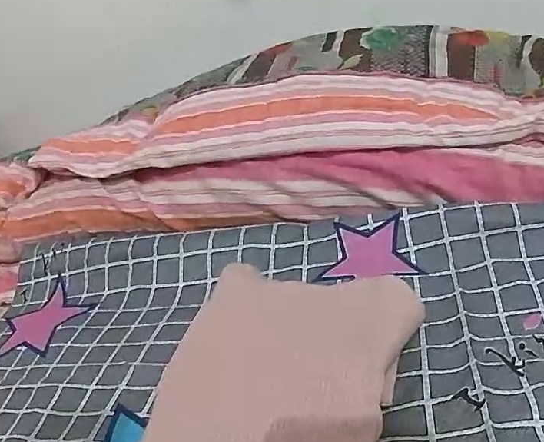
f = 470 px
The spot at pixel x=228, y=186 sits 64.2 cm from the camera.
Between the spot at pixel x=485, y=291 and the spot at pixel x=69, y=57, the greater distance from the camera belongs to the spot at pixel x=69, y=57.
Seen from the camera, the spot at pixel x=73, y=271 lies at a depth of 68.7 cm.
